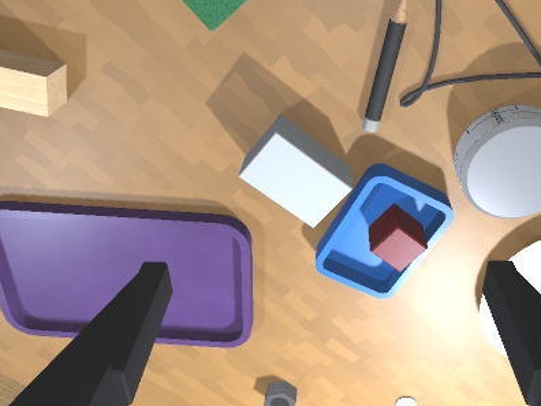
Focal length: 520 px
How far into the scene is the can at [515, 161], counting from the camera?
Approx. 367 mm.
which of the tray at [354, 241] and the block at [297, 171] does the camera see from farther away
The tray.
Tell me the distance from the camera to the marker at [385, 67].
Approx. 366 mm.
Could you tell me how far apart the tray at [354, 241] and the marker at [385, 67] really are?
Approx. 161 mm.
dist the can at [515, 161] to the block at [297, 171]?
Approx. 161 mm.
